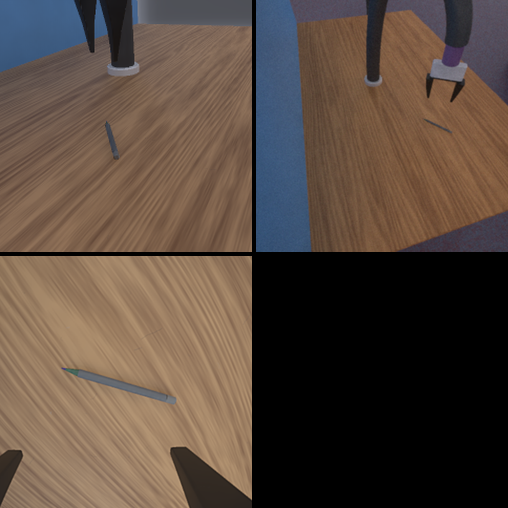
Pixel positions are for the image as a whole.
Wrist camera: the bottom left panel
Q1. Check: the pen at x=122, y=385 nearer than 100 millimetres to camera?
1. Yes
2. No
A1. 2

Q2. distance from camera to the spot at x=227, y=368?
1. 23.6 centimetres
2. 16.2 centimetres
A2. 1

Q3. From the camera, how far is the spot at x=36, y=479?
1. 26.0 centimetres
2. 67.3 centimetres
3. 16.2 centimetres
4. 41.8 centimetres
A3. 1

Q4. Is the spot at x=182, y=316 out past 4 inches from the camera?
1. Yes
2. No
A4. 1

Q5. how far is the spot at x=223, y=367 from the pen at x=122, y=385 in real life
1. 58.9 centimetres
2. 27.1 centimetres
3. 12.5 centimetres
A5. 3

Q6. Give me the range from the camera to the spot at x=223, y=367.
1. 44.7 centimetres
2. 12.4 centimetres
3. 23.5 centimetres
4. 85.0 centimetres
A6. 3

